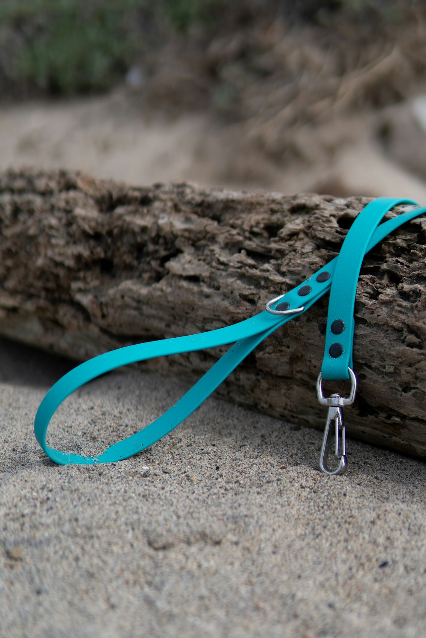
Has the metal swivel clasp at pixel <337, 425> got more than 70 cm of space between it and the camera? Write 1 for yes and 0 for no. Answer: 0
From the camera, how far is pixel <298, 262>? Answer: 53.2 cm.
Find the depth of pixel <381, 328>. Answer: 48.2 cm.
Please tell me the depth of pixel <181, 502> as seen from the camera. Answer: 44.8 cm.
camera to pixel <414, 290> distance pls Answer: 48.2 cm.
